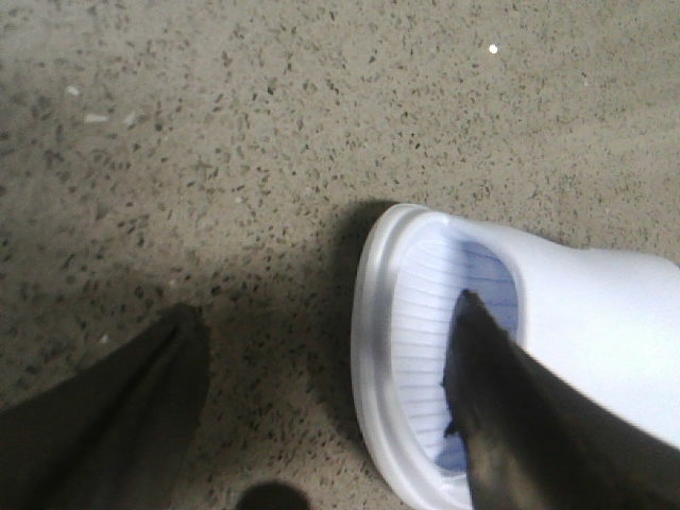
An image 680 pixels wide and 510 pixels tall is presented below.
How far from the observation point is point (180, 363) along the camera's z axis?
9.9 cm

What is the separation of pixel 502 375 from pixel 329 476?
0.301 ft

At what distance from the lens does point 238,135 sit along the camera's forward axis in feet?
0.514

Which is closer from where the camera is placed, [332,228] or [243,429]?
[243,429]

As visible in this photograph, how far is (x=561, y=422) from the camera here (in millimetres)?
74

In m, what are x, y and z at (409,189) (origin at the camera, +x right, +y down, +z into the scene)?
(0.026, -0.016, 0.196)

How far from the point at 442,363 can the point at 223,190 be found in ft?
0.287

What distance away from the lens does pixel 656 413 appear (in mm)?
176

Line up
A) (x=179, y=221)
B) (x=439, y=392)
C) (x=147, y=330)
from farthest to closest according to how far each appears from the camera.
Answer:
(x=439, y=392) → (x=179, y=221) → (x=147, y=330)

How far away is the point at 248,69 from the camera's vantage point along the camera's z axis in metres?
0.161

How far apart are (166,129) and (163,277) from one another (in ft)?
0.134

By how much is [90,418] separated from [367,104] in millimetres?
144

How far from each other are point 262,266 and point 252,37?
7.1cm

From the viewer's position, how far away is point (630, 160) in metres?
0.304

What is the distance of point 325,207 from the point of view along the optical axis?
0.565ft

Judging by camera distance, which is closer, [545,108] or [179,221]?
[179,221]

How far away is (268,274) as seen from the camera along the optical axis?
0.157 meters

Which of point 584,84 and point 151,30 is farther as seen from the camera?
point 584,84

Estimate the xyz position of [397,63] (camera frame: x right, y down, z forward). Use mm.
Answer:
(22, -65, 201)

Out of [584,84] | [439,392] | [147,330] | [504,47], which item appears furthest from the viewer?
[584,84]

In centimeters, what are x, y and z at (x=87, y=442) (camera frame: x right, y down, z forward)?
(-3.3, 2.8, 6.8)

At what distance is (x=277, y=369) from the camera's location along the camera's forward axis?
155mm

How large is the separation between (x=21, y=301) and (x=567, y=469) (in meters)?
0.115
